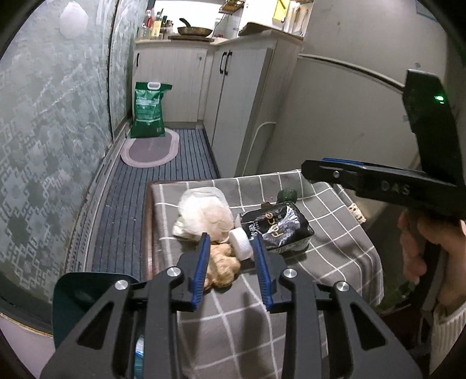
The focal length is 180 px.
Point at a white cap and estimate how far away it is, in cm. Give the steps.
Location: (240, 243)
Endpoints: (233, 248), (249, 240)
Span in pixels = sqrt((249 - 233)**2 + (248 - 240)**2) = 18 px
Actual span ~ 1.6 cm
Distance from the camera = focal length * actual span / span in pixels = 180 * 1.6 / 18 = 16.0 cm
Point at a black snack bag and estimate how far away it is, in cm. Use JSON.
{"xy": [275, 227], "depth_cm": 17.4}
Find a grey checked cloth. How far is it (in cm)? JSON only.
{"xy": [335, 256], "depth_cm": 17.8}
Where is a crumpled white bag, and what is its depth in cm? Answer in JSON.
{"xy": [204, 213], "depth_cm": 16.8}
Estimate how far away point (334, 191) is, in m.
0.289
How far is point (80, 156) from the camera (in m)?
0.476
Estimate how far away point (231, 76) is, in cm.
69.9
